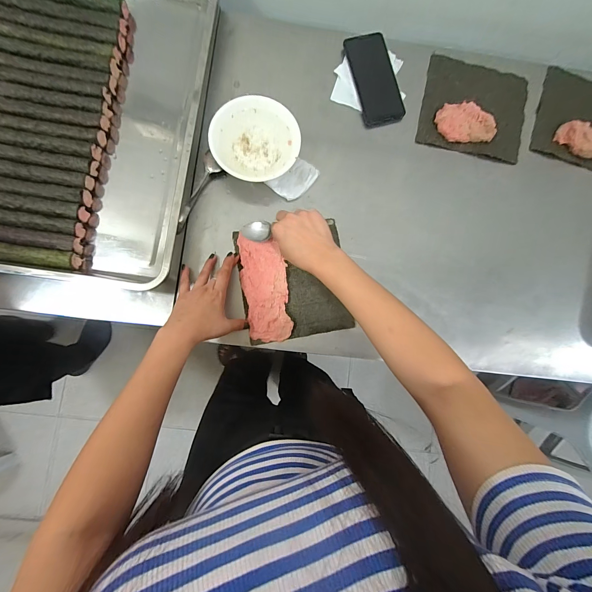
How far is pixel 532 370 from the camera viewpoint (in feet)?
1.68

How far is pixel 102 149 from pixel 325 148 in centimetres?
38.6

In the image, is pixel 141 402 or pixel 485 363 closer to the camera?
pixel 141 402

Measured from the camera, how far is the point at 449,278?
511mm

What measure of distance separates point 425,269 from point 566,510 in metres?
0.39

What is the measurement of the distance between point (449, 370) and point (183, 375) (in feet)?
3.66

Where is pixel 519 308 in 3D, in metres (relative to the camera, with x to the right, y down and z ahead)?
(0.396, 0.023, 0.514)

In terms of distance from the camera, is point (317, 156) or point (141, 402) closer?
point (141, 402)

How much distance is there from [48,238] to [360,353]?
20.85 inches

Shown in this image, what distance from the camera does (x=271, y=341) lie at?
0.48 meters

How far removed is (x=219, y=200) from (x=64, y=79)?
0.32 metres

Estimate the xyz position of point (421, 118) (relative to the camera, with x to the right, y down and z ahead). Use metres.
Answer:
(0.233, -0.330, 0.539)

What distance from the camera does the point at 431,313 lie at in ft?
1.67

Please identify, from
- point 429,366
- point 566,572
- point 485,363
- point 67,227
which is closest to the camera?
point 566,572

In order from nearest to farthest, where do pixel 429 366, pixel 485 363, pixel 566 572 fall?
pixel 566 572, pixel 429 366, pixel 485 363

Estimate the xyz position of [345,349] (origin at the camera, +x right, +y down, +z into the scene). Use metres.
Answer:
(0.084, 0.091, 0.491)

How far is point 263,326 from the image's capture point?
0.47 metres

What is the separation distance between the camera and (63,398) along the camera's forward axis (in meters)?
1.20

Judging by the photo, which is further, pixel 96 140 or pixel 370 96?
pixel 370 96

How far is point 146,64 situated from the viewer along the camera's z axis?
757 mm

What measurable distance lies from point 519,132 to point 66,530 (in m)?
0.86

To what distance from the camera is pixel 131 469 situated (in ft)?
0.96

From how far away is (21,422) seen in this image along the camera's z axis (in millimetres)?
1138
